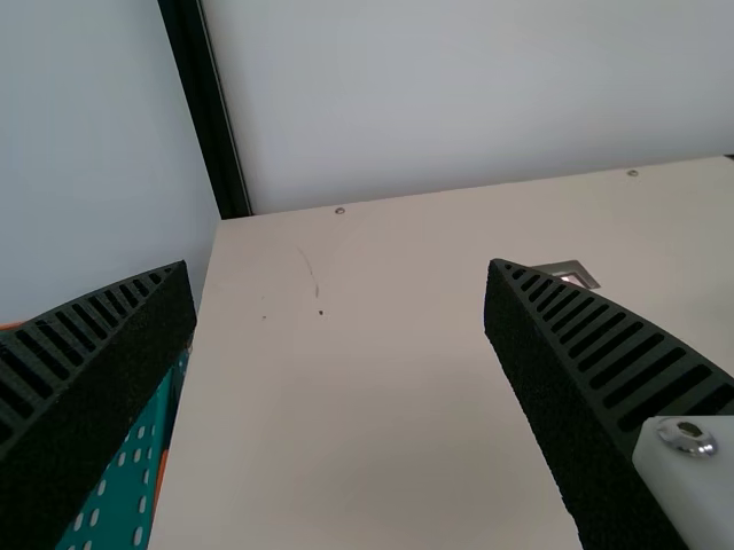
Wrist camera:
1. Does point column 354, row 125 sit beyond the 25 centimetres mark from the camera?
Yes.
2. Give the depth of point column 371, row 348 relative to the camera. Answer in a sentence.
In this image, the depth of point column 371, row 348 is roughly 41.1 centimetres.
3. What's the distance from my viewpoint to point column 171, row 111? Tell me briefly.
The camera depth at point column 171, row 111 is 57.3 centimetres.
4. I'd like the distance from the camera to point column 170, row 305. Answer in a sentence.
Measured from the camera, point column 170, row 305 is 11.6 centimetres away.
